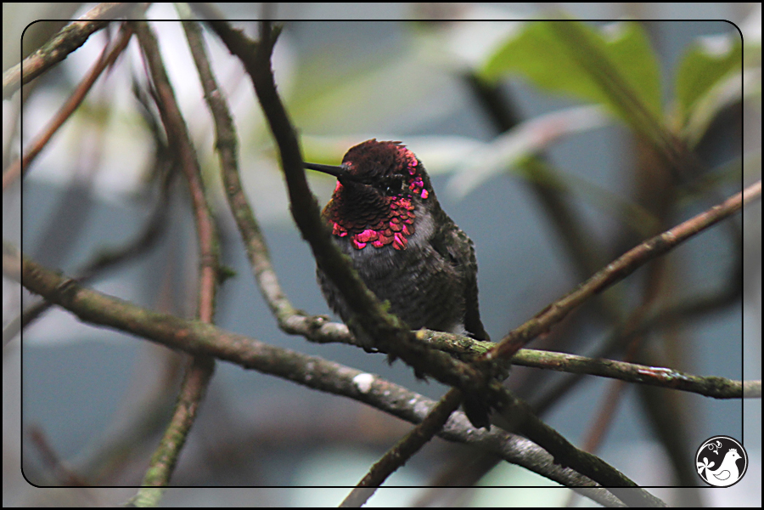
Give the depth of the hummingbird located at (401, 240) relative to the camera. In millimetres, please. 256 millimetres.
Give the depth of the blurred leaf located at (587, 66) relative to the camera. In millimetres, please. 266 millimetres.
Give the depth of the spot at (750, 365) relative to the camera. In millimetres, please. 238 millimetres.
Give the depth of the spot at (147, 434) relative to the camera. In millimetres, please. 297 millimetres.
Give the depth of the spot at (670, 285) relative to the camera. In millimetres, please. 292 millimetres.
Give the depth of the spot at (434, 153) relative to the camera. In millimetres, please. 279 millimetres.
